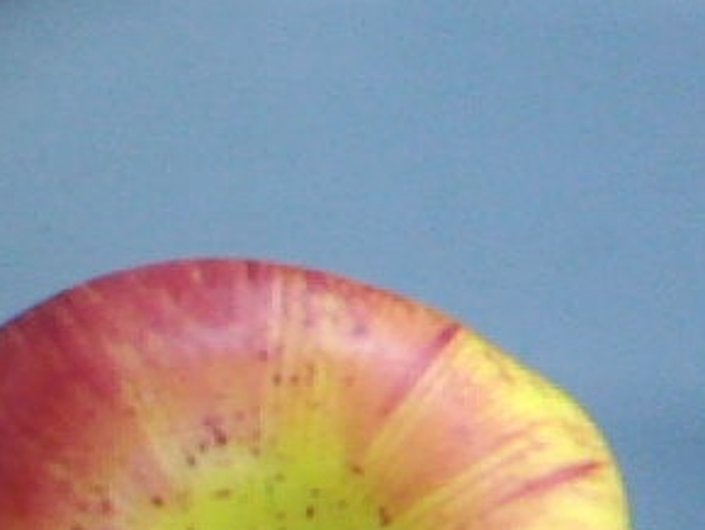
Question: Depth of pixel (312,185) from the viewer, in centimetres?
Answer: 141.6cm

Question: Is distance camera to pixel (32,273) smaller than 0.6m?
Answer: no

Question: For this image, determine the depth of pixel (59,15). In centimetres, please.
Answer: 155.2cm

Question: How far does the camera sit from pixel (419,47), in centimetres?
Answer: 157.3cm

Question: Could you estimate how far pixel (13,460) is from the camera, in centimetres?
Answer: 9.6cm

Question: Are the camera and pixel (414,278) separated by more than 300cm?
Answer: no

